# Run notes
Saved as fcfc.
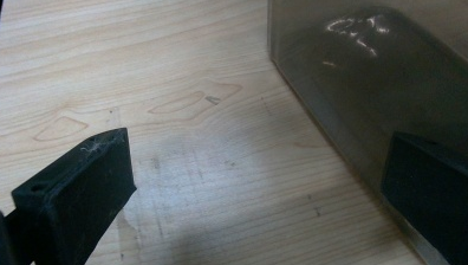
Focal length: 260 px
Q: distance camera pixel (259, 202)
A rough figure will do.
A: 13 cm
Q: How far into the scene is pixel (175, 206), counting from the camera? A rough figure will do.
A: 13 cm
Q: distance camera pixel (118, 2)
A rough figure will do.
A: 22 cm
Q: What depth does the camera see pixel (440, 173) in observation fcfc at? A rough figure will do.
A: 7 cm
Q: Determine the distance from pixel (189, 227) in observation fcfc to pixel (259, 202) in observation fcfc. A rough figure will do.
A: 4 cm
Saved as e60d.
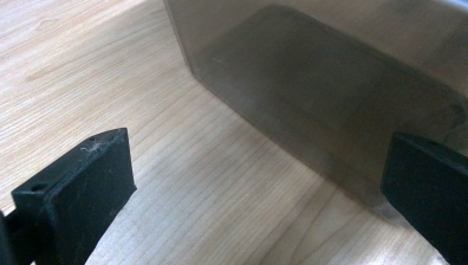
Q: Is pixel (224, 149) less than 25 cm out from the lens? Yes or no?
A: yes
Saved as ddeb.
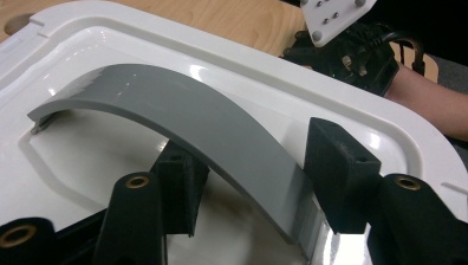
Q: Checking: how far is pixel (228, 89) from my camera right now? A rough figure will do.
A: 16 cm
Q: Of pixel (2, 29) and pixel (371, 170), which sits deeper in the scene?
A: pixel (2, 29)
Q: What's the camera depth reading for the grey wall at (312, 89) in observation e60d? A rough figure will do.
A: 10 cm
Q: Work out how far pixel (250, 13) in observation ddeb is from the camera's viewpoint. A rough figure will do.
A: 38 cm
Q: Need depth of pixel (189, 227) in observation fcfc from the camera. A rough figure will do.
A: 13 cm
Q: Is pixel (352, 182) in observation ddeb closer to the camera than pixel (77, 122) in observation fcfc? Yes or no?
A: yes
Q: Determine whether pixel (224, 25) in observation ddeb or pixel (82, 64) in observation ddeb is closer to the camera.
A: pixel (82, 64) in observation ddeb
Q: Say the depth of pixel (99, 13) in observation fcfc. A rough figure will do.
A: 21 cm
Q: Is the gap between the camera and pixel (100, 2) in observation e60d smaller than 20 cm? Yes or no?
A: no
